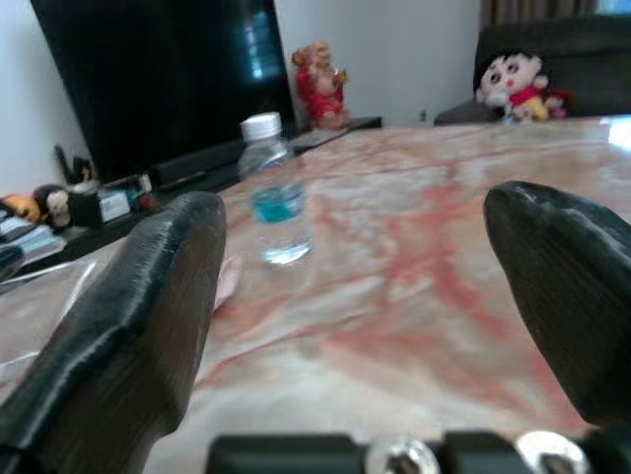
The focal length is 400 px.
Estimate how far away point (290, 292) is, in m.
0.34
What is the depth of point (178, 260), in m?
0.07
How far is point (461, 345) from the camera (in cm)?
25.0
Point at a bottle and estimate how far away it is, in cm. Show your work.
Position in the image: (270, 168)
Edge pixels: (256, 116), (295, 260)
Apparent span = sqrt((295 - 256)**2 + (260 - 116)**2) = 149 px
True span ~ 13.9 cm
Depth = focal length * true span / apparent span = 400 * 13.9 / 149 = 37.3 cm
